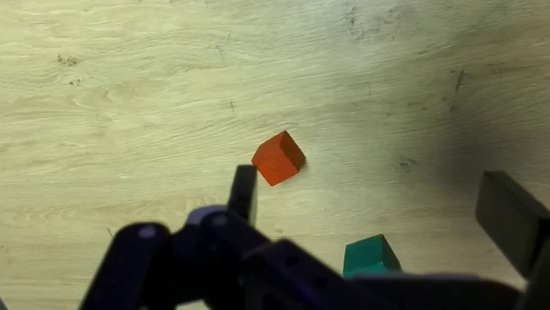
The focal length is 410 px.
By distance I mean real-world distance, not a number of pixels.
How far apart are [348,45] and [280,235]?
25.8 centimetres

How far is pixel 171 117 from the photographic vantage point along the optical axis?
490mm

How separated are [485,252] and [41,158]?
1.899ft

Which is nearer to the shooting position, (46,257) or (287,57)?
(287,57)

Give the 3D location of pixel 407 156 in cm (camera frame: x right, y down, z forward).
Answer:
(14.6, 0.2, 45.1)

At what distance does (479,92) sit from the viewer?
40.2 centimetres

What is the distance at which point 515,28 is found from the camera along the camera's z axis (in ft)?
1.207

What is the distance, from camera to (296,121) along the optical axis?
46.0 centimetres

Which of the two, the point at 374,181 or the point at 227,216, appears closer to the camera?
the point at 227,216

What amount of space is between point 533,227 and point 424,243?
1.301 feet

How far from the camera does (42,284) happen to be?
700mm

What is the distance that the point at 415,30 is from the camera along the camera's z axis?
38.8 cm

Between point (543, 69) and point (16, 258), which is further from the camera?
point (16, 258)

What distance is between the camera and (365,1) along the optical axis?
385mm

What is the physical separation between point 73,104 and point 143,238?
46.8 centimetres

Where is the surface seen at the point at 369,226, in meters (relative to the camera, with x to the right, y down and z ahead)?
(0.115, 0.087, 0.504)

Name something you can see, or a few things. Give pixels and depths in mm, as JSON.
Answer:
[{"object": "orange block", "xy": [276, 159], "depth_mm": 443}, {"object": "green block", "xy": [371, 255], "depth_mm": 483}]

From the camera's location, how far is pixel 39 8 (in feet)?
1.516
